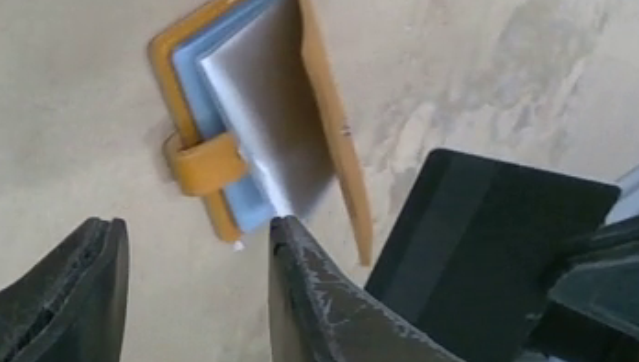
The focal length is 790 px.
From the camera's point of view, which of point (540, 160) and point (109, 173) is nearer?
point (109, 173)

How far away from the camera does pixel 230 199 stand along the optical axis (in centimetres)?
33.6

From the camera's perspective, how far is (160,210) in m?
0.32

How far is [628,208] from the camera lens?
70.9 cm

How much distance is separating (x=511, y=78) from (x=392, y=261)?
0.31 metres

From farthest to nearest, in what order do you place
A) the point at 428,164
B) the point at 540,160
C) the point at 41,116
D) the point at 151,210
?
the point at 540,160 → the point at 151,210 → the point at 41,116 → the point at 428,164

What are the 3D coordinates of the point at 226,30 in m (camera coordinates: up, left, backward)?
(0.058, 0.036, -0.298)

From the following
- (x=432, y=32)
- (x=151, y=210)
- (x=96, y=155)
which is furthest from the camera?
(x=432, y=32)

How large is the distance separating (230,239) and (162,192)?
4.6cm

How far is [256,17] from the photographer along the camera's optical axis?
1.002ft

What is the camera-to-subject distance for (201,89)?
0.990ft

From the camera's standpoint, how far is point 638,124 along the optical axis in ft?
2.24

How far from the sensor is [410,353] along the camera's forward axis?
8.7 centimetres

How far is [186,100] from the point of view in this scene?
11.91 inches

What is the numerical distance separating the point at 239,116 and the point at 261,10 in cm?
4.3

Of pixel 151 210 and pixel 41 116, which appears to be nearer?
pixel 41 116

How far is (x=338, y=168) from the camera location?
0.35 m

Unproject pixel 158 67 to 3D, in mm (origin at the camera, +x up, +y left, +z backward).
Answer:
(43, 61, -293)

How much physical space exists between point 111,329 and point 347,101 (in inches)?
10.77

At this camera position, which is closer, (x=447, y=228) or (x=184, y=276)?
(x=447, y=228)

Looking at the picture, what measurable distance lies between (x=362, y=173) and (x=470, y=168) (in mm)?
173

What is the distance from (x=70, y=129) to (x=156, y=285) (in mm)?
84

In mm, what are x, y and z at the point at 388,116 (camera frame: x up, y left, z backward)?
(34, -35, -417)
